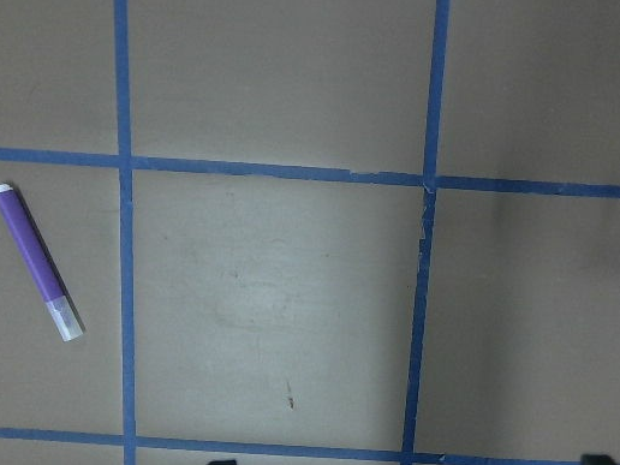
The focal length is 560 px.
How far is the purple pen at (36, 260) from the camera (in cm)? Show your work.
Actual size: about 13.4 cm
Opposite edges: (0, 185), (74, 338)
Size in the image = sqrt((74 - 0)^2 + (338 - 185)^2) = 170 px
Depth = focal length * actual size / size in the image = 560 * 13.4 / 170 = 44.1 cm
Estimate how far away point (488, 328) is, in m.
0.463
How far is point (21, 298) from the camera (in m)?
0.460
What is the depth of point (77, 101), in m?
0.429
